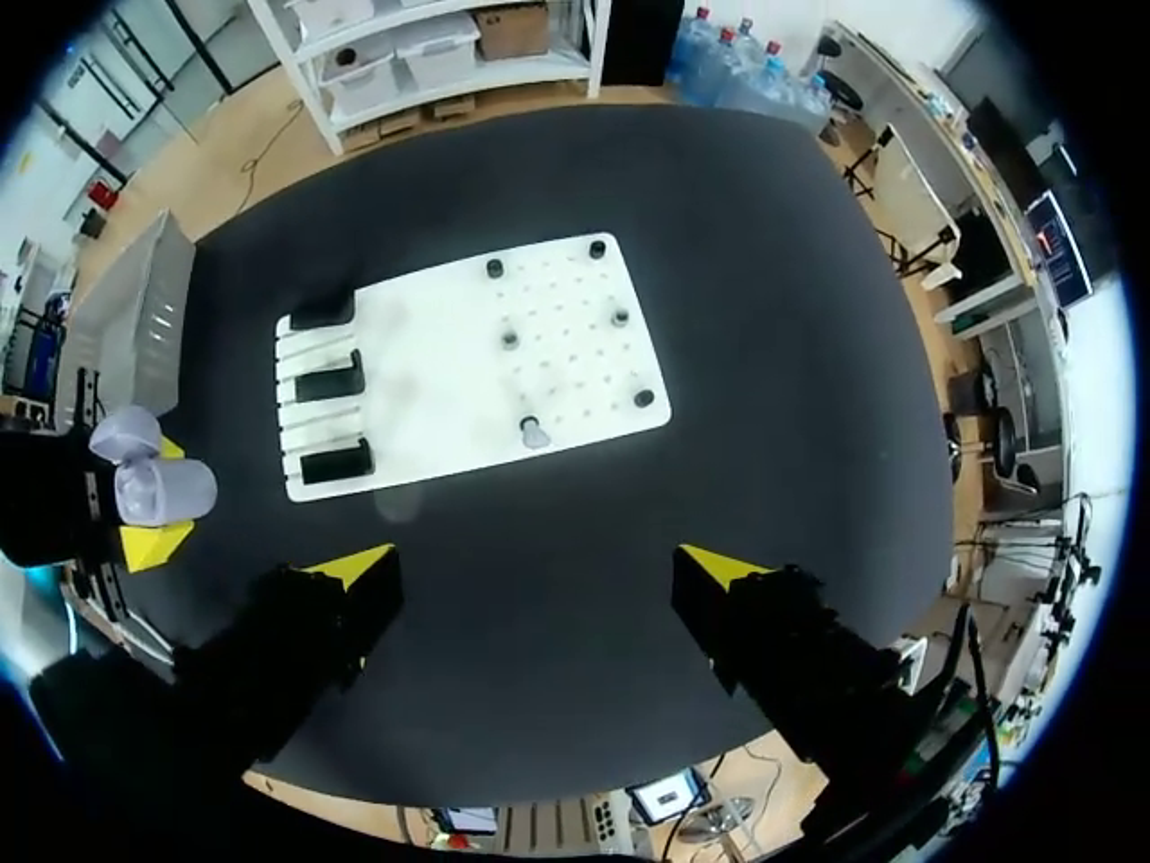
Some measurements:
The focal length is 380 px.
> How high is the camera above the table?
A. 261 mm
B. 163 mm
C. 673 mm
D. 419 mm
A.
